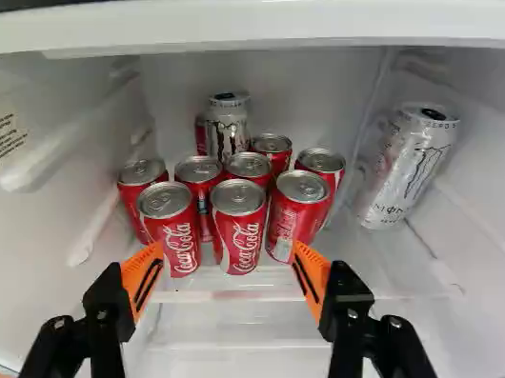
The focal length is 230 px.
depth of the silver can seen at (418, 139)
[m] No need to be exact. about 0.23 m
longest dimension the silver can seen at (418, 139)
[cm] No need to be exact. about 15 cm
